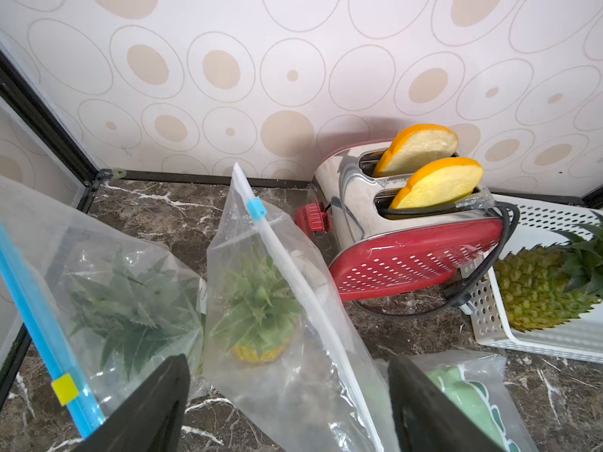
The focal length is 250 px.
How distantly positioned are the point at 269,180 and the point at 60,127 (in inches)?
15.99

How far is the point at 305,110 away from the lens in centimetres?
45.5

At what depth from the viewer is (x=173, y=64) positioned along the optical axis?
14.91 inches

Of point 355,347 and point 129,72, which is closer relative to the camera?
point 355,347

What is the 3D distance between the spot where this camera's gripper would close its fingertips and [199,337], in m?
0.137

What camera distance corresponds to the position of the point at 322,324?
0.164m

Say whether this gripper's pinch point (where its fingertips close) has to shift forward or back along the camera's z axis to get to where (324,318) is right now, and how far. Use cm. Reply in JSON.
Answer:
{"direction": "forward", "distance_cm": 6.9}

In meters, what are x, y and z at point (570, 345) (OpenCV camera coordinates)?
(0.466, 0.195, 0.469)

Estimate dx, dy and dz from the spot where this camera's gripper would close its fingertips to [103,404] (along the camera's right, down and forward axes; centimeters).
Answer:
(-11.5, 5.2, 5.2)

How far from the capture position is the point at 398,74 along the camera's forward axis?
0.411 m

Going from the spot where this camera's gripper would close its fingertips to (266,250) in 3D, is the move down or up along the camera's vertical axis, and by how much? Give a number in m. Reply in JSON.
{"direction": "up", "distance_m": 0.034}

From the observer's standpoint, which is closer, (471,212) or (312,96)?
(471,212)

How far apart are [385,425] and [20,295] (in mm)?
233

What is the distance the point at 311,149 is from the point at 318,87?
0.127 meters

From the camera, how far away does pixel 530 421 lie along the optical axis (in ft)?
1.330

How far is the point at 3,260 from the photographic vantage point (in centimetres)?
14.5

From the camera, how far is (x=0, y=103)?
1.215 feet

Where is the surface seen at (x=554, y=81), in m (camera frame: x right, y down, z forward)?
(0.407, -0.218, 0.433)

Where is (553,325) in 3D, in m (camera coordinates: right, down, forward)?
(0.374, 0.139, 0.401)

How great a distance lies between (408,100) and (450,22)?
0.109 metres

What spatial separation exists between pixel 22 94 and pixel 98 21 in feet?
0.626

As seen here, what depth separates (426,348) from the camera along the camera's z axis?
17.17 inches

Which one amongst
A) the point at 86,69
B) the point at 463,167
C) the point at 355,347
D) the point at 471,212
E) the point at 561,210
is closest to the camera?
the point at 355,347

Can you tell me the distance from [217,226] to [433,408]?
47.1cm

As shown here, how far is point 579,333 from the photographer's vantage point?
479 millimetres

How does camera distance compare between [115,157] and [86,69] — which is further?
[115,157]

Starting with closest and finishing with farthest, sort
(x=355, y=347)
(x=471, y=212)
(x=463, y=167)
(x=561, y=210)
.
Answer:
(x=355, y=347) → (x=463, y=167) → (x=471, y=212) → (x=561, y=210)
